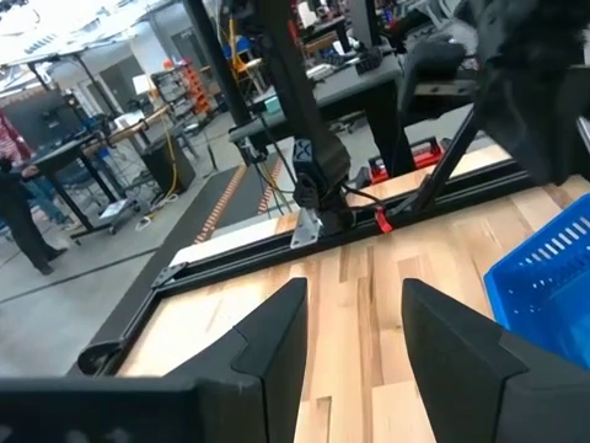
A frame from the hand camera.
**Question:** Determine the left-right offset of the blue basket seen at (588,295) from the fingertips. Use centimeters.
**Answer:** Right 23 cm

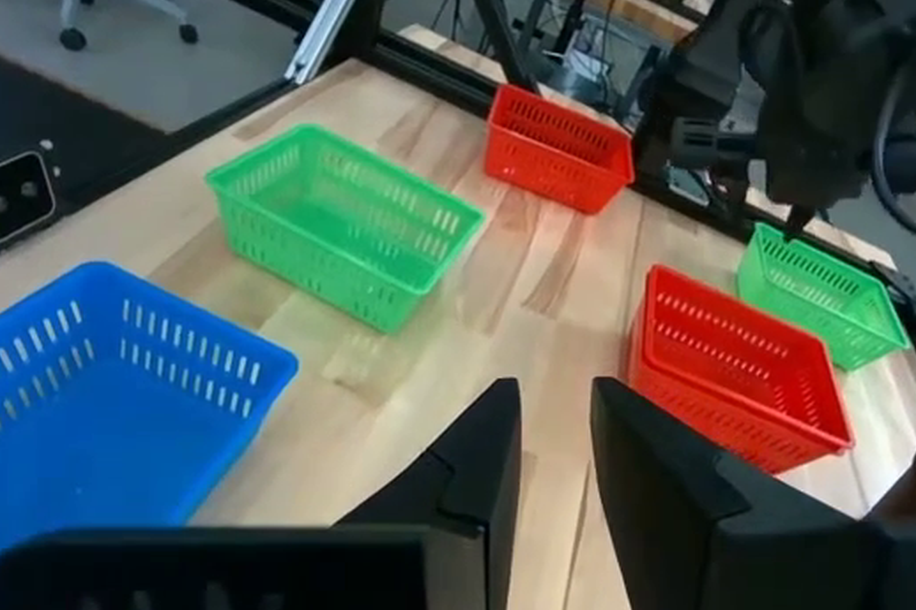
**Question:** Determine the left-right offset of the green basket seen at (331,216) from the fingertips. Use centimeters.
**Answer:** Left 15 cm

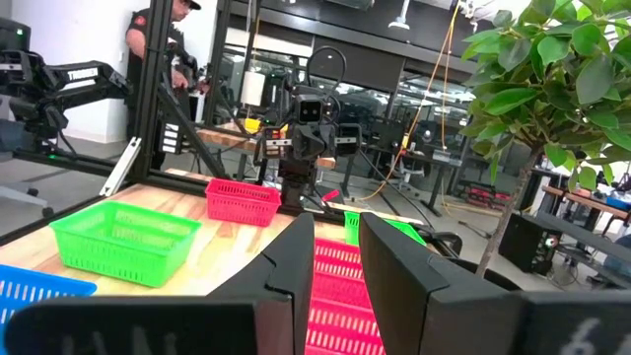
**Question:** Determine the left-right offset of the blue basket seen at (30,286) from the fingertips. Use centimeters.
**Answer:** Left 27 cm

